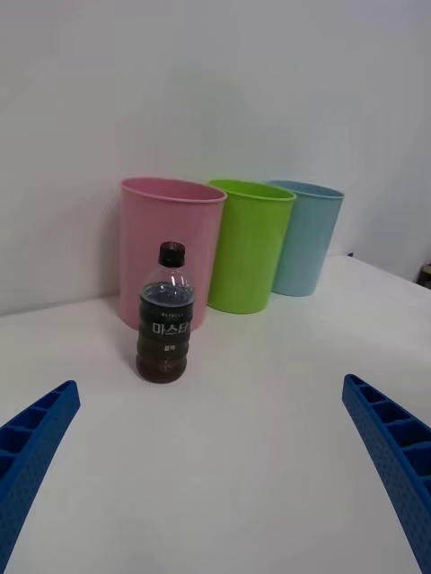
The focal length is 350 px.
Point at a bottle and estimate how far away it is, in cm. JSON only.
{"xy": [165, 314], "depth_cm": 41.8}
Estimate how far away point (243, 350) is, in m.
0.559
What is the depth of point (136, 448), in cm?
36.5
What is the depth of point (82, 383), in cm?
44.7
